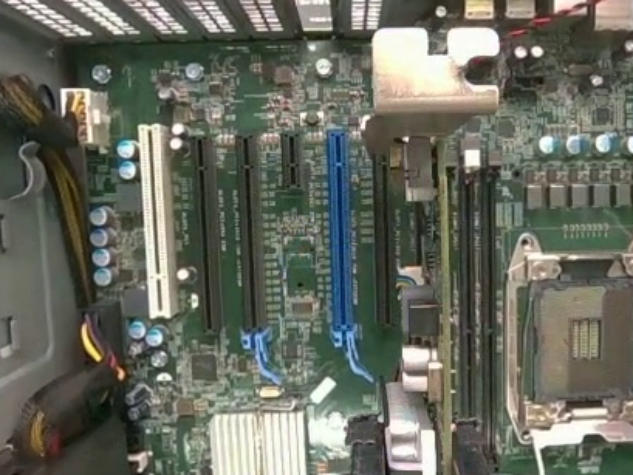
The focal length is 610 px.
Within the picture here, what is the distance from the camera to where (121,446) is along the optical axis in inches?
10.76

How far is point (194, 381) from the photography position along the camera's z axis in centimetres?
29.1

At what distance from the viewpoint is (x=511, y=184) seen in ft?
0.909

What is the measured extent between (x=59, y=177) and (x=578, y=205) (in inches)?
8.98

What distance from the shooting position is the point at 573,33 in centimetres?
26.4

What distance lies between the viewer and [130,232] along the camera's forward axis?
0.288 m

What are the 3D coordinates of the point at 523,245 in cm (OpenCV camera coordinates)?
(9.7, 0.4, 27.8)

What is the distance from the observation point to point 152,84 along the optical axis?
11.20 inches

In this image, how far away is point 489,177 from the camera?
10.70 inches

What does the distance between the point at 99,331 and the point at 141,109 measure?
101 mm

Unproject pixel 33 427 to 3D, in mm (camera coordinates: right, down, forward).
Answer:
(-101, 68, 225)

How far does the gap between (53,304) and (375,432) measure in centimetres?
17.9

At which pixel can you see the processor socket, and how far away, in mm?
(579, 336), 278 mm

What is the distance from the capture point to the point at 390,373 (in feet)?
0.936

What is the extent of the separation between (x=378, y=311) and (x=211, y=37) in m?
0.144

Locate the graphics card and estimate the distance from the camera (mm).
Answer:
(415, 429), 136 mm
